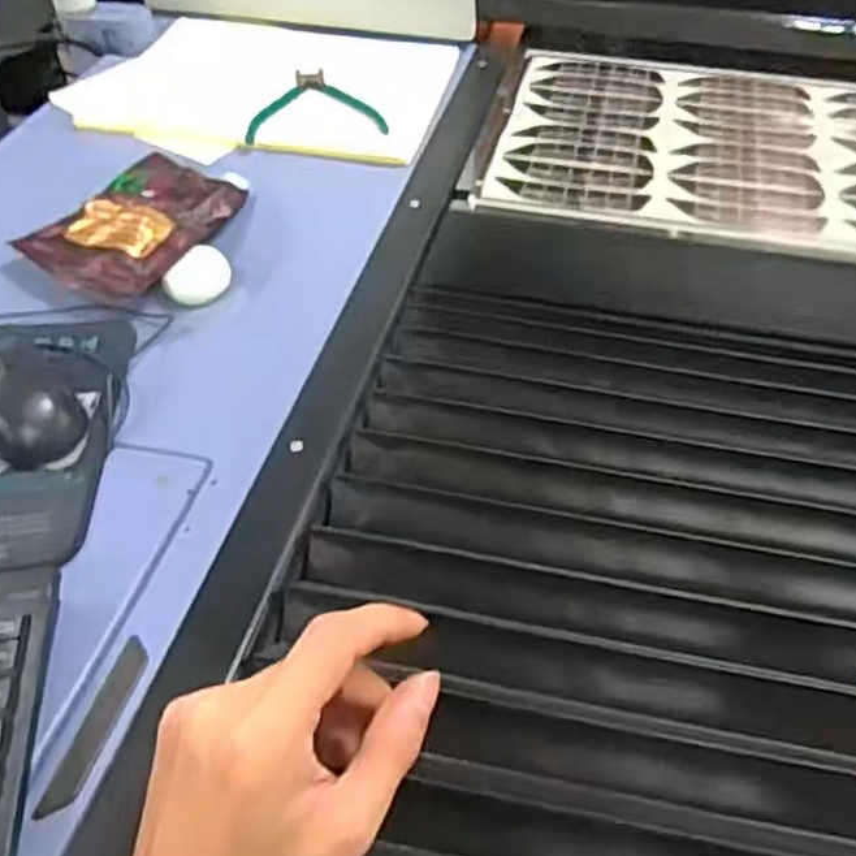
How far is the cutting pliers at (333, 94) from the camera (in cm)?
80.0
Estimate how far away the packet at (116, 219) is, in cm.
66.9
